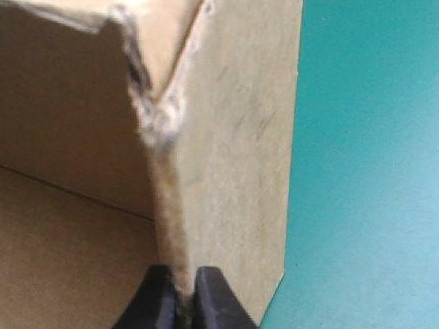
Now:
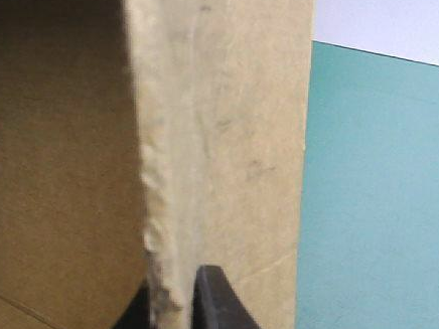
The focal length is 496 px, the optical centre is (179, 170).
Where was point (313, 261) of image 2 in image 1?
[395, 194]
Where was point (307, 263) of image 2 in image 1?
[384, 194]
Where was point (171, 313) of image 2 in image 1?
moved
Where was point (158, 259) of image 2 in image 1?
moved
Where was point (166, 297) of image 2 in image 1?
moved
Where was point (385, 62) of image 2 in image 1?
out of view
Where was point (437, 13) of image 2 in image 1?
out of view
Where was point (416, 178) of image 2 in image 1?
out of view
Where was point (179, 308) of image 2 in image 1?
moved
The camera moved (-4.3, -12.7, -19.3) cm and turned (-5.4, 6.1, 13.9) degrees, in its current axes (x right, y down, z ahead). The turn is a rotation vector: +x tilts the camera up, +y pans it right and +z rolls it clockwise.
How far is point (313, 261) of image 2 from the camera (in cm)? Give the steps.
In image 1: (395, 194)
Lens distortion: small
With the camera's turn undone = (395, 194) rotated by (5.4, -6.1, -13.9) degrees = (330, 103)
Disparity in y = 103 - 261 = -158 px
Pixels from centre = 103 - 170 = -67 px
Depth = (focal length * move down - pixels from centre * move ahead) / disparity = (496 * (-12.7) - (-67) * (-19.3)) / (-158) = (-6299.2 - 1293.1) / (-158) = -7592.3 / (-158) = 48.1 cm
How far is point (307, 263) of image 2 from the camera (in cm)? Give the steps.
In image 1: (384, 194)
Lens distortion: small
With the camera's turn undone = (384, 194) rotated by (5.4, -6.1, -13.9) degrees = (320, 106)
Disparity in y = 106 - 263 = -157 px
Pixels from centre = 106 - 170 = -64 px
Depth = (focal length * move down - pixels from centre * move ahead) / disparity = (496 * (-12.7) - (-64) * (-19.3)) / (-157) = (-6299.2 - 1235.2) / (-157) = -7534.4 / (-157) = 48.0 cm
